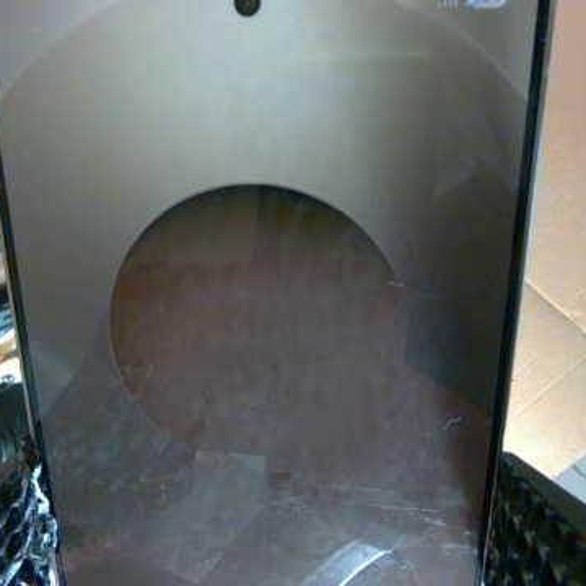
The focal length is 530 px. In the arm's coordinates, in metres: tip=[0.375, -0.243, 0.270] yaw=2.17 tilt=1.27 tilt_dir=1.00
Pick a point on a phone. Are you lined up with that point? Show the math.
Phone: pixel (264, 153)
Where the gripper would land if it went straight down: (275, 480)
Error right in the image ≈ 0.041 m, after correcting for the viewing angle (in raw pixels, the point is left of the landing spot)
Error up in the image ≈ 0.019 m
Image right, in the arm's axes = (cos(yaw), sin(yaw)) = (cos(2.17), sin(2.17)) = (-0.564, 0.826)
Image up, in the arm's axes = (-sin(yaw), cos(yaw)) = (-0.826, -0.564)
Move = error right × image right + error up × image up = 0.041 × (-0.564, 0.826) + 0.019 × (-0.826, -0.564) = (-0.039, 0.023) m
Target = tip + move = (0.375, -0.243) + (-0.039, 0.023) = (0.336, -0.220) m
Distance to move = √((-0.039)² + 0.023²) = 0.045 m
Lined up (within 0.02 m)? 0.045 ≥ 0.02, so no
